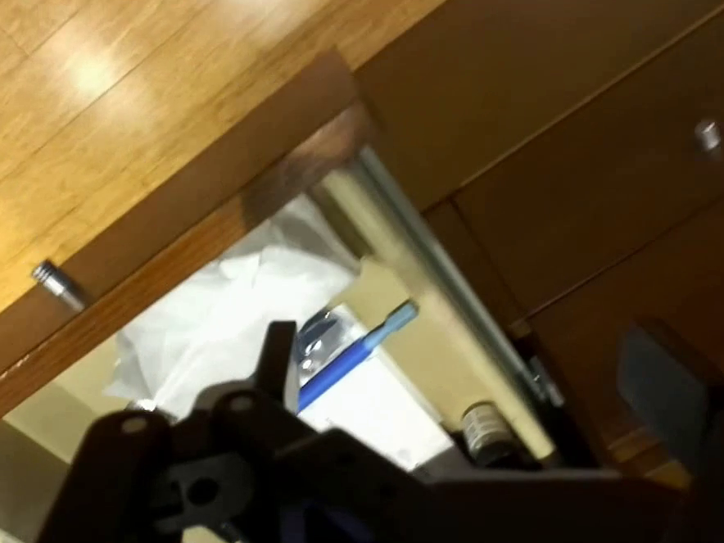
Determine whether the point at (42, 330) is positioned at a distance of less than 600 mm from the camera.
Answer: Yep.
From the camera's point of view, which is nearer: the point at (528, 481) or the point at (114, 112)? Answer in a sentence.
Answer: For the point at (528, 481) versus the point at (114, 112), closer to the camera is the point at (528, 481).
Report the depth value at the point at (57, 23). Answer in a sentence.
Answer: The camera is separated from the point at (57, 23) by 788 mm.
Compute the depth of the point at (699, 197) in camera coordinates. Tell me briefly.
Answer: The point at (699, 197) sits 415 mm from the camera.
